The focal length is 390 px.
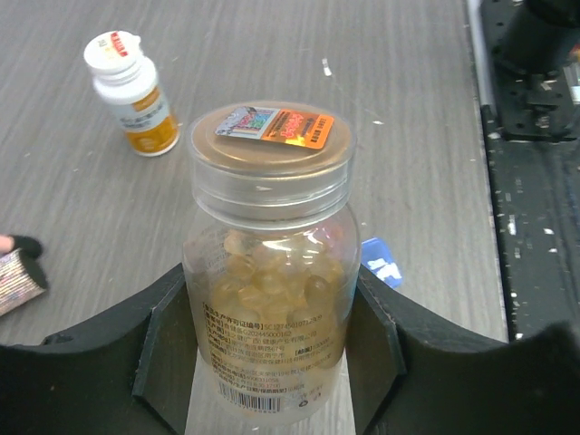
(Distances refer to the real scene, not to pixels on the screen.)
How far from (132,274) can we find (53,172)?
0.457ft

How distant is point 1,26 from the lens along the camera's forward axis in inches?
18.17

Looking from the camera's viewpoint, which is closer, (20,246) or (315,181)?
(315,181)

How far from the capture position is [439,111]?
388mm

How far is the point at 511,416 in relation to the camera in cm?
4.7

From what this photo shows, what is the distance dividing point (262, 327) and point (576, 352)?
70mm

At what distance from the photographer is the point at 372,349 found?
0.322ft

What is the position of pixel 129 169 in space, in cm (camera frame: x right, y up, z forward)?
(-15.2, 4.6, 36.4)

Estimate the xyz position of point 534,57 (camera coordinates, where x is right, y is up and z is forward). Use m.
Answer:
(0.230, 0.151, 0.373)

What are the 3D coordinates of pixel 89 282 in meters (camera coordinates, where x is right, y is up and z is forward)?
(-0.164, -0.053, 0.314)

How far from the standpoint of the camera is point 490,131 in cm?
37.3

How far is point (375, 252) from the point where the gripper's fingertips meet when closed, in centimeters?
16.6

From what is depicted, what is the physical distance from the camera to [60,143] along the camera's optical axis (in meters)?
0.38

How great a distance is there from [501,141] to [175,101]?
0.32 metres

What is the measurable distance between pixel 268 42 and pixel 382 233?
0.26 metres

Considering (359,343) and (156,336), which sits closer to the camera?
(156,336)

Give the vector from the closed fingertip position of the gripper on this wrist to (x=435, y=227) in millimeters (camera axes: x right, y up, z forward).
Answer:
(130, 10, 182)

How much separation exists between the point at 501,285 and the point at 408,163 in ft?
0.42

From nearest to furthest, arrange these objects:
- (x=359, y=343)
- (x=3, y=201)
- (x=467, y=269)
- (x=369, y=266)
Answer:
1. (x=359, y=343)
2. (x=369, y=266)
3. (x=467, y=269)
4. (x=3, y=201)

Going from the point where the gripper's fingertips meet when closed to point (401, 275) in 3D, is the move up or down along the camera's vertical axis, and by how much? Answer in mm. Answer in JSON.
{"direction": "down", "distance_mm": 27}

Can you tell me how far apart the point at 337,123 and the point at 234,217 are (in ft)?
0.11

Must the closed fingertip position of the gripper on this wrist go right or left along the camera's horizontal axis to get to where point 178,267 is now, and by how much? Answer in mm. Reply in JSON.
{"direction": "left", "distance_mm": 29}

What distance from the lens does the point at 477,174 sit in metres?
0.35

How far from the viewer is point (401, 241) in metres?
0.33

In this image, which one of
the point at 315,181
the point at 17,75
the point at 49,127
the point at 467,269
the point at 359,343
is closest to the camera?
the point at 315,181

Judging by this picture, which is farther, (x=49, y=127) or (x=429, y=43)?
(x=429, y=43)

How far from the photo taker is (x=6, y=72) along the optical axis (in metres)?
0.43
